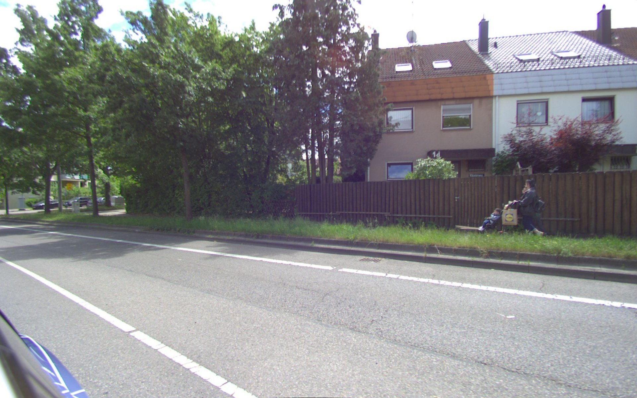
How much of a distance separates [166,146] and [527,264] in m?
13.8

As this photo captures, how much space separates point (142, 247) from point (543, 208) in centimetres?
1214

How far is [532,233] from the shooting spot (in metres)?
8.54

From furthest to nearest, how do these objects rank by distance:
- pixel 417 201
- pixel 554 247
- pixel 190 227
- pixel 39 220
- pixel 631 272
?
pixel 39 220, pixel 190 227, pixel 417 201, pixel 554 247, pixel 631 272

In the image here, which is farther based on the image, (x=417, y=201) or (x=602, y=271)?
(x=417, y=201)

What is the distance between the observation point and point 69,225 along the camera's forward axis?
69.9ft

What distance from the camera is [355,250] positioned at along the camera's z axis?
876 centimetres

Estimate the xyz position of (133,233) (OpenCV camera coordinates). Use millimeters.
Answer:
(-8490, 1622, 15610)

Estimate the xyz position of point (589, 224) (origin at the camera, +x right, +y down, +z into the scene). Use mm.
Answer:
(7376, 680, 8862)

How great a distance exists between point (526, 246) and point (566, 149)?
8.44 metres

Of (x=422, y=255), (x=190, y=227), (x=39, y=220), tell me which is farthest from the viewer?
(x=39, y=220)

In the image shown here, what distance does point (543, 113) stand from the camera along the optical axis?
1576 cm

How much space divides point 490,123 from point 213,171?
14.8 m

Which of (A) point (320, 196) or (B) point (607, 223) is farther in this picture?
(A) point (320, 196)

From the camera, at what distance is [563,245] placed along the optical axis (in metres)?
6.54

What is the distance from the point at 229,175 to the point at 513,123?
1463cm

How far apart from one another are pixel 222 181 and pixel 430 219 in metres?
12.2

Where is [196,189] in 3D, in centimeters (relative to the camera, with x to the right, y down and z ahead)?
(-734, -48, 2076)

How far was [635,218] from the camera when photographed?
8321 millimetres

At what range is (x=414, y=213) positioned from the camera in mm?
11898

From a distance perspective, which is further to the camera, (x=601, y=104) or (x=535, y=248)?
(x=601, y=104)

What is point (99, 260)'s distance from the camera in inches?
351

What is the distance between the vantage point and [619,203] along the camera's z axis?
8474 mm
